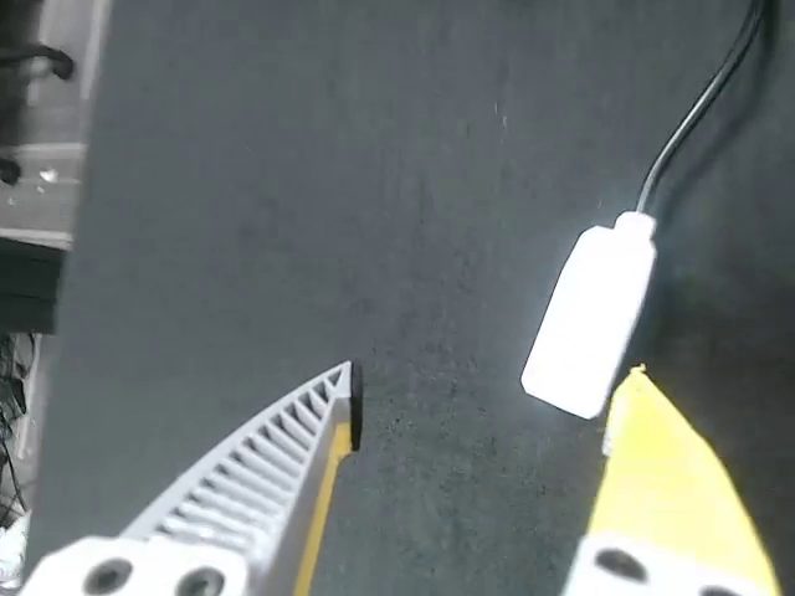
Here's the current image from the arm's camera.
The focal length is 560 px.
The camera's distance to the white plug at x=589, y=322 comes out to 14.8 cm.
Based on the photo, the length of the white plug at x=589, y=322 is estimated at 5.9 cm.
